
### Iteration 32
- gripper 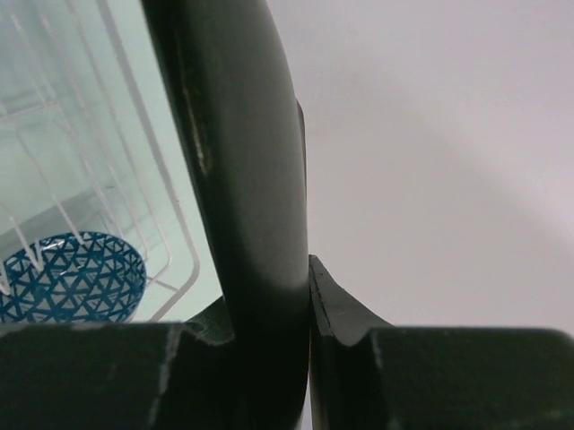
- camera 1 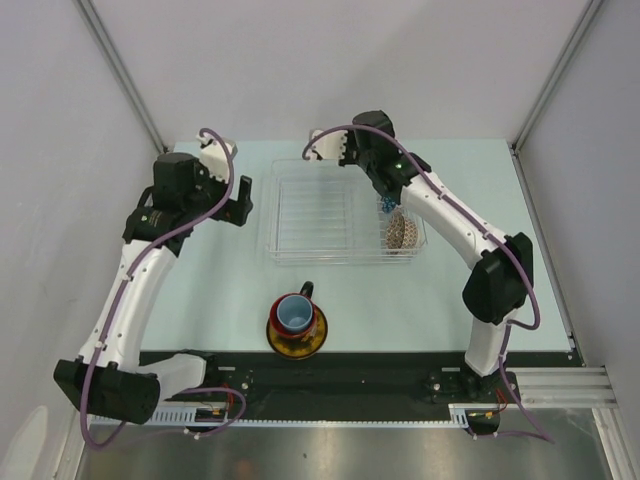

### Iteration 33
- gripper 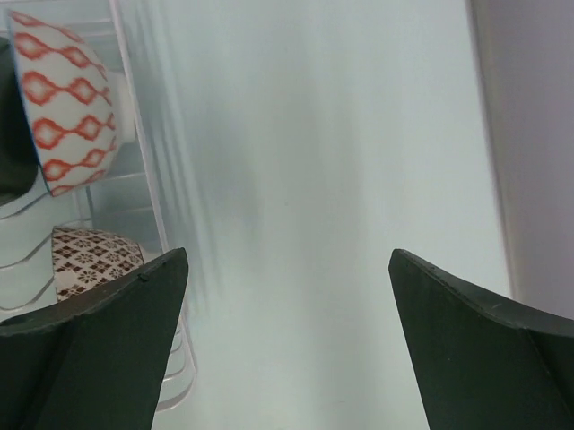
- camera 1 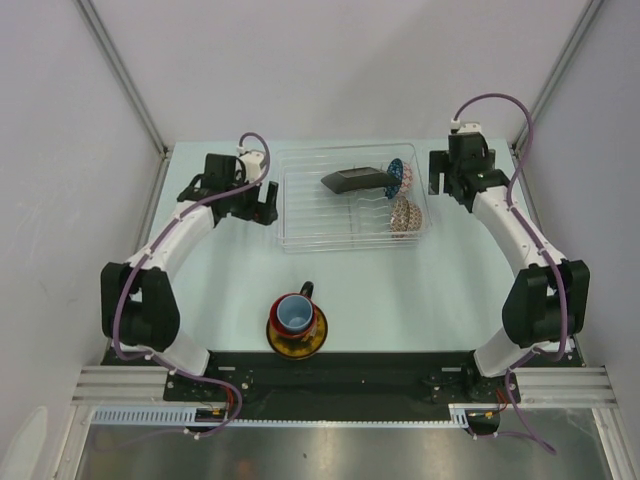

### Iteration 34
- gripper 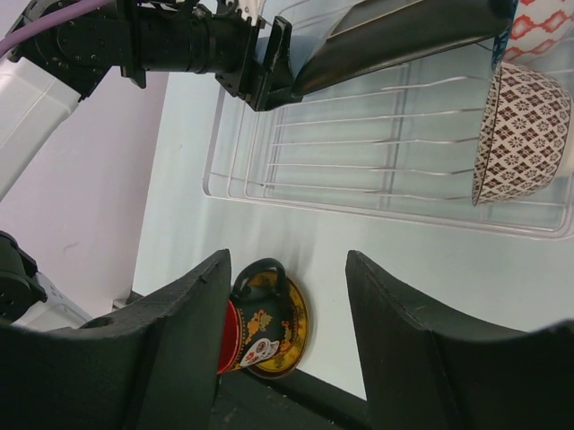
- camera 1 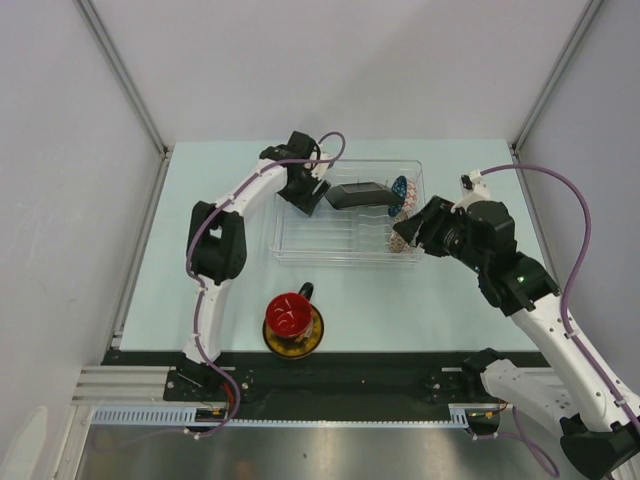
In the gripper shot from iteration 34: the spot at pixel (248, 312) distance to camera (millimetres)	413
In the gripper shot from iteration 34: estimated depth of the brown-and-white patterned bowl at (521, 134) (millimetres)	248
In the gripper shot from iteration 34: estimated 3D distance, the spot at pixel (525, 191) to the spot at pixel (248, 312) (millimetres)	303
